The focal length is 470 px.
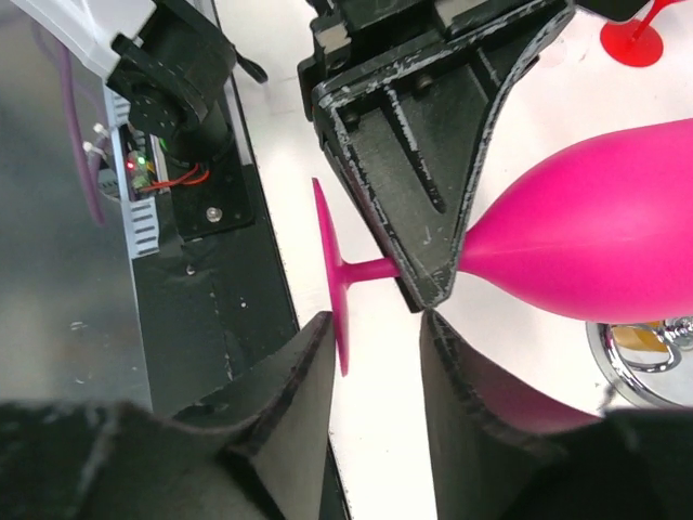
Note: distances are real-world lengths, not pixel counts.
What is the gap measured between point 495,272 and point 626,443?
0.483ft

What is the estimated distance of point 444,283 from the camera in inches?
6.60

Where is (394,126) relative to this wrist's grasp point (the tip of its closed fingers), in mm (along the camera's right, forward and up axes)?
(7, 18, 67)

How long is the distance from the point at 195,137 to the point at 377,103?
296 millimetres

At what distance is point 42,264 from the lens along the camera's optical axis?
0.435 m

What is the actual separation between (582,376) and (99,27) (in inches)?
17.84

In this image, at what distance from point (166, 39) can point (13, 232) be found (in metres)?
0.241

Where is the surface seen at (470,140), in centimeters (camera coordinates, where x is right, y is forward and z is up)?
(4.6, 17.0, 4.4)

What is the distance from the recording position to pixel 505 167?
0.464 m

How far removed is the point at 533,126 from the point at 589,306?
0.370 m

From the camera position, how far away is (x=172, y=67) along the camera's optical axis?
13.45 inches

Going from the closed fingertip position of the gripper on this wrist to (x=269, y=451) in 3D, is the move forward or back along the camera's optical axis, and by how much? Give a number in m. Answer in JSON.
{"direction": "back", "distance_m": 0.084}

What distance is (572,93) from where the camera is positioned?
1.630 ft

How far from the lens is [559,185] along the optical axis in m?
0.164

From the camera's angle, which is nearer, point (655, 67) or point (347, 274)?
point (347, 274)

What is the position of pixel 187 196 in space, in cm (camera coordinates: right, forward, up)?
(-14.7, 45.0, 5.9)

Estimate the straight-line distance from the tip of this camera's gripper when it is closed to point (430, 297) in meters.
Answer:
0.029

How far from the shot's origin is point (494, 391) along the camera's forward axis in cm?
8.1

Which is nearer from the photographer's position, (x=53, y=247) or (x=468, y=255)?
(x=468, y=255)

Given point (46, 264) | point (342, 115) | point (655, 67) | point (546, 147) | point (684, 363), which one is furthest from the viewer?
point (655, 67)

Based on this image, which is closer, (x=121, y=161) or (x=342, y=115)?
(x=342, y=115)

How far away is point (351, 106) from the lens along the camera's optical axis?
0.160m

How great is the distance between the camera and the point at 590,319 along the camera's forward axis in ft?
0.569

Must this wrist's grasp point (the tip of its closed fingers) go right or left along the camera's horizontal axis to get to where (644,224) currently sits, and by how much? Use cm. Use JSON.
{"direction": "right", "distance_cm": 8.9}

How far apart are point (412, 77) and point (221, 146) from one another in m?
0.326

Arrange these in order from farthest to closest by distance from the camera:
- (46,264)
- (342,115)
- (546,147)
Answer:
(546,147)
(46,264)
(342,115)

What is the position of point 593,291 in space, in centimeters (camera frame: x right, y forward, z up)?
(8.9, 16.0, -1.1)
